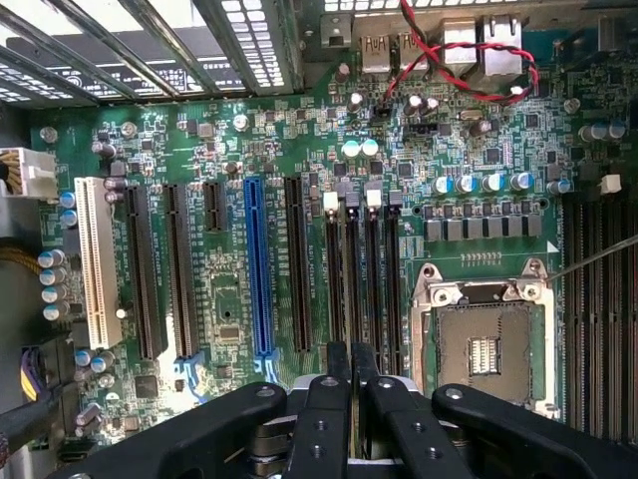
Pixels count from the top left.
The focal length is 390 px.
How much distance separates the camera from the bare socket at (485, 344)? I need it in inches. 8.3 inches
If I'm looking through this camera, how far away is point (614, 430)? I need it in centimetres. 21.3 centimetres
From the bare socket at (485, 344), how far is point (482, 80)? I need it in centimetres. 13.4 centimetres
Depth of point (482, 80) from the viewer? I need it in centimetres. 18.2 centimetres
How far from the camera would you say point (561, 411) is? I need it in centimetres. 21.3 centimetres
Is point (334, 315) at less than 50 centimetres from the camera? yes
